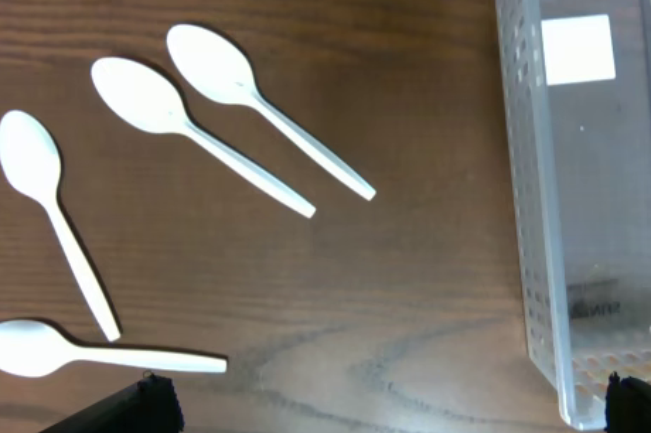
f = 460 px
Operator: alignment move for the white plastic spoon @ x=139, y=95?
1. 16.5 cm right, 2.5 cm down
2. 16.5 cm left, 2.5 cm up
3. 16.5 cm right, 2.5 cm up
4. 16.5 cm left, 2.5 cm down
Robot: 2
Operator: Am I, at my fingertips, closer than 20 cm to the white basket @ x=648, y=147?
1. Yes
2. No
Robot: 2
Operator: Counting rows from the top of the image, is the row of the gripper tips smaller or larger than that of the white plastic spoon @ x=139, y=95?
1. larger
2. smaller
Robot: 1
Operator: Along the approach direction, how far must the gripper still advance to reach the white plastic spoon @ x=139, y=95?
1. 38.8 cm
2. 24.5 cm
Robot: 2
